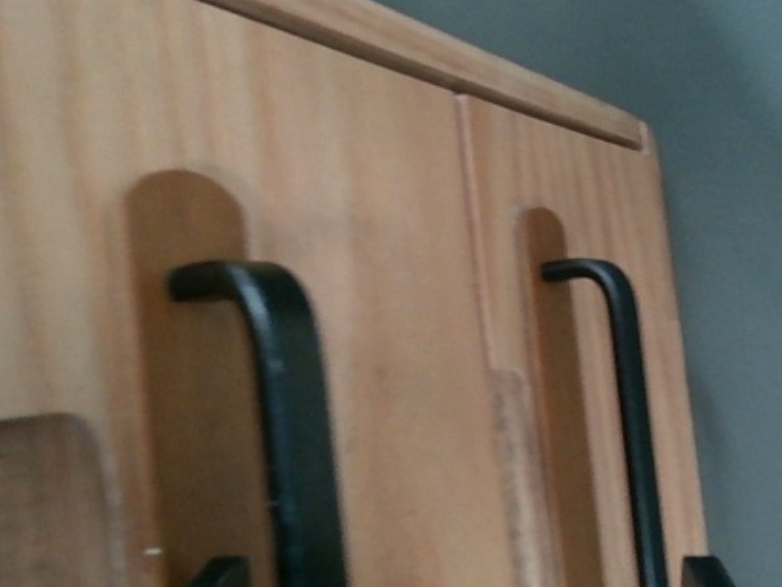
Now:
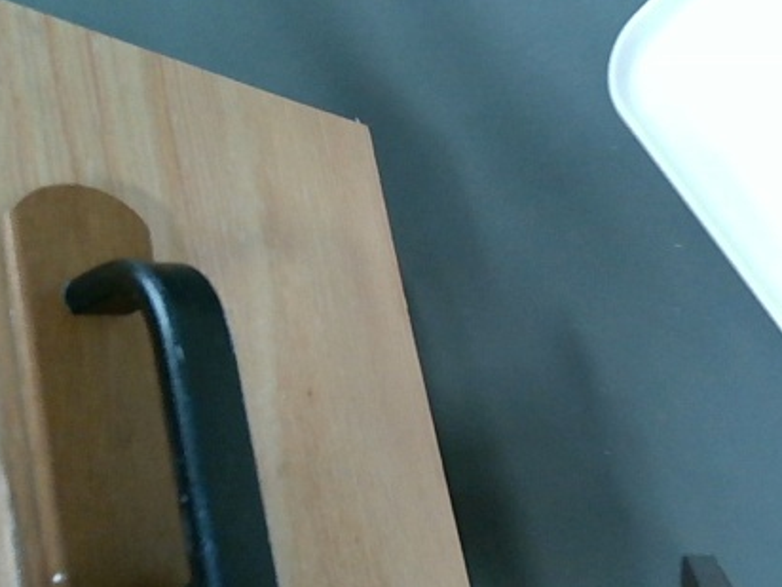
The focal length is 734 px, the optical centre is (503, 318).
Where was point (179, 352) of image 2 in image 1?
moved
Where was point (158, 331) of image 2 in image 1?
moved
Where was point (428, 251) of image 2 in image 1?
[711, 141]
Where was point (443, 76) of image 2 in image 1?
out of view
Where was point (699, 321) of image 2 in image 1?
out of view
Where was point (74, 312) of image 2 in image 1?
moved
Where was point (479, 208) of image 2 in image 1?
out of view
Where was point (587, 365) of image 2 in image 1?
out of view
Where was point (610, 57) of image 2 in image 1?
out of view
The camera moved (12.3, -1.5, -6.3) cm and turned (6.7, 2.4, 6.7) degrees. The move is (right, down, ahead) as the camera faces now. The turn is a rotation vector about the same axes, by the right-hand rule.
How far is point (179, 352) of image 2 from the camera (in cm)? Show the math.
Match in image 1: it moved, so can't triangulate
Depth ≈ 12.4 cm
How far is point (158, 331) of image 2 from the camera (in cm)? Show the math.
Match in image 1: it moved, so can't triangulate
Depth ≈ 12.6 cm
